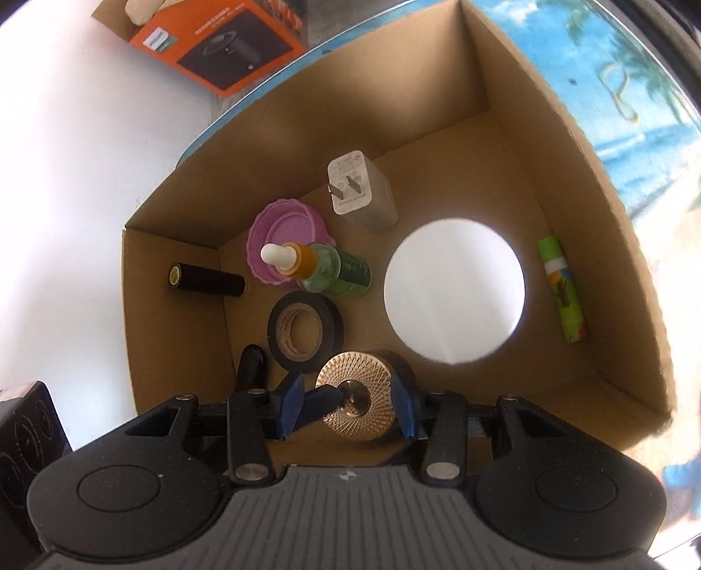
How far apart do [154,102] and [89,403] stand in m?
0.976

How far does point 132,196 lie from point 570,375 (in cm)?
103.3

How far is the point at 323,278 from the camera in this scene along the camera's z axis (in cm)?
18.9

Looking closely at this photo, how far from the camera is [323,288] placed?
0.648ft

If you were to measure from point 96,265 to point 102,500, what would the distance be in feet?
2.824

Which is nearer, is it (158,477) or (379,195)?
(158,477)

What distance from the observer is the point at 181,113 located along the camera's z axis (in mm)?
956

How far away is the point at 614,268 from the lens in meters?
0.093

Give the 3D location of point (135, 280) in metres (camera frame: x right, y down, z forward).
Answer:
(-0.174, -0.015, 0.227)

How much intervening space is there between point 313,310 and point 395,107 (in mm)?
156

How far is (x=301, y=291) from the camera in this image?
24.7 cm

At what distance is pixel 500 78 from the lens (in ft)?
0.435

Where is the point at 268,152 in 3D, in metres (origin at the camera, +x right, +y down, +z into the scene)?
(-0.056, -0.102, 0.206)

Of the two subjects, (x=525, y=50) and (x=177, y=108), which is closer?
(x=525, y=50)

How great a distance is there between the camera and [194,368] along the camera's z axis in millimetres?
255

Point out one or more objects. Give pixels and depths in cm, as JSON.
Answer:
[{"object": "round gold knurled jar", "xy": [356, 395], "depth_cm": 17.2}, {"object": "purple lid", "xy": [285, 228], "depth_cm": 26.5}, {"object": "white-lidded jar", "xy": [454, 290], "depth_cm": 10.6}, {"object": "orange carton", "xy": [219, 44], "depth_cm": 79.1}, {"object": "green dropper bottle", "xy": [324, 265], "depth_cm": 18.6}, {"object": "black tape roll", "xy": [305, 331], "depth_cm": 25.9}]

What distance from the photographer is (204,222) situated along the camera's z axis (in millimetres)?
266

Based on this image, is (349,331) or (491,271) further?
(349,331)
